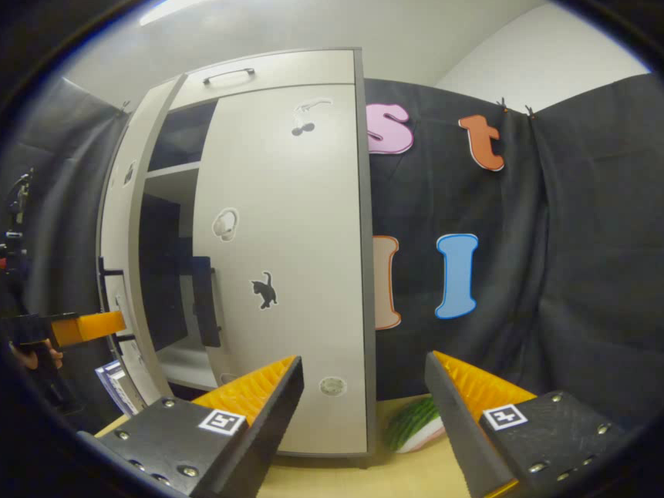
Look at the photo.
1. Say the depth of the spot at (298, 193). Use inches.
13.6 inches
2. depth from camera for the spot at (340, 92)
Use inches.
13.9 inches
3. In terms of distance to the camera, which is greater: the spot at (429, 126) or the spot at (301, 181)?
The spot at (429, 126)
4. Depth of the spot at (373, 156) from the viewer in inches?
27.6 inches
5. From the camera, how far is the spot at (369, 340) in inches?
13.1 inches
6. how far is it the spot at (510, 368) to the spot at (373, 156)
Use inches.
40.5 inches
